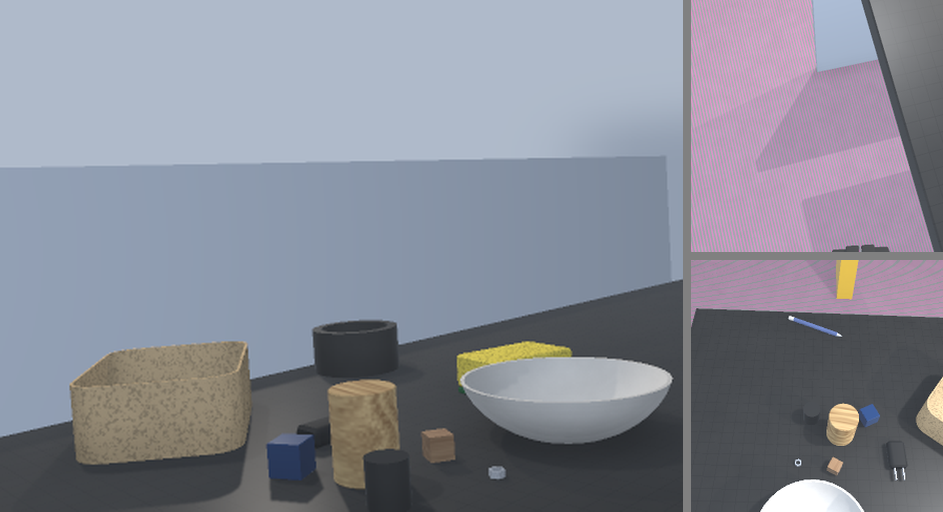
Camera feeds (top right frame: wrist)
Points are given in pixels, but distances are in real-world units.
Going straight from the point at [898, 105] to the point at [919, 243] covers 100.1 centimeters.
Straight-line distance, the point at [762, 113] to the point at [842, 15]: 52.8 centimeters.
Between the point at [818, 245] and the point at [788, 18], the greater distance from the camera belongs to the point at [788, 18].
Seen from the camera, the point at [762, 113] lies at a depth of 130.1 centimeters.
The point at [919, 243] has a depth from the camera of 117.9 centimeters.
